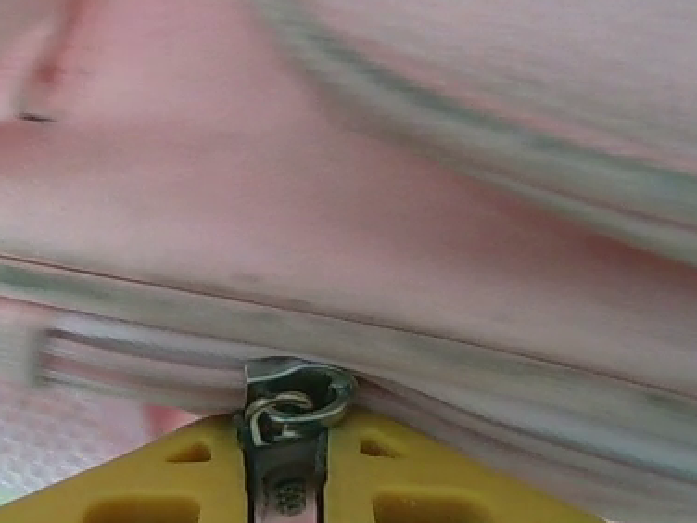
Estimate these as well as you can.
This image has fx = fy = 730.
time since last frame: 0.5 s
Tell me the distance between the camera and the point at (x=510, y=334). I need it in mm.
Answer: Around 88 millimetres.
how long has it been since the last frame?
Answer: 0.5 s
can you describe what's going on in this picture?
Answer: a close-up of a pink fabric item, maybe a bag or pouch, with greyish, worn-looking piping along its seams. two yellow gripper fingers at the bottom are on either side of a metal zipper pull. the image is a bit blurry, and a bumpy whitish surface shows at the lower left.
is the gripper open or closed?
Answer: it looks mostly closed, with its fingers around the zipper pull.
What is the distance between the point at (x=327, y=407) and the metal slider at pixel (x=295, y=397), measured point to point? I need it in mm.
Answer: 4 millimetres
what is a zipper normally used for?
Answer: opening and closing things like bags
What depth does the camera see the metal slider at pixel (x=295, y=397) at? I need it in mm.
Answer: I'd say 89 millimetres.
